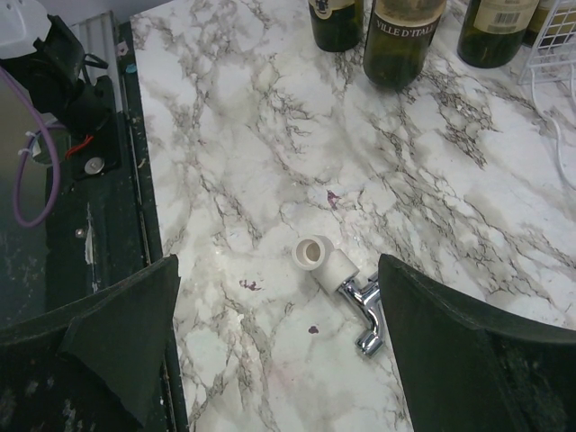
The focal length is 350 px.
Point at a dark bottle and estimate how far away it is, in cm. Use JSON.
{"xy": [402, 24], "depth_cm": 35.9}
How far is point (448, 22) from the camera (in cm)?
50.3
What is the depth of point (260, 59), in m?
0.536
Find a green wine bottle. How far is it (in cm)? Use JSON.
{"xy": [495, 26], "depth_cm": 40.0}
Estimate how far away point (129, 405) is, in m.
0.103
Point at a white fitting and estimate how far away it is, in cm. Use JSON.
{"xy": [315, 256], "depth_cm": 33.6}
